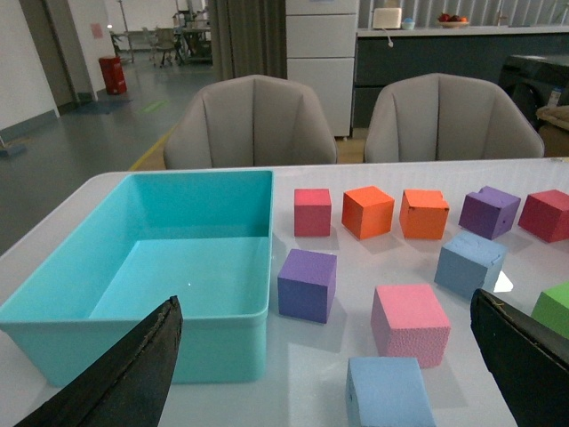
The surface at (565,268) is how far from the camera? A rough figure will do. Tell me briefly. About 50 cm from the camera.
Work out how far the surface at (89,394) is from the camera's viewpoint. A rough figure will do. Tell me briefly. Maybe 7 cm.
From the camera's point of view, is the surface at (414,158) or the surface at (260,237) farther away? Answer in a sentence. That would be the surface at (414,158).
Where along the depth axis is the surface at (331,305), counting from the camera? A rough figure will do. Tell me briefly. Close to 44 cm.
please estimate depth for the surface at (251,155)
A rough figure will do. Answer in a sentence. That's 106 cm.
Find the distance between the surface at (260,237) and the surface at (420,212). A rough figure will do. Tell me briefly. 25 cm
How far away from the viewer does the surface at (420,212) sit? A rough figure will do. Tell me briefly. Estimated at 54 cm.
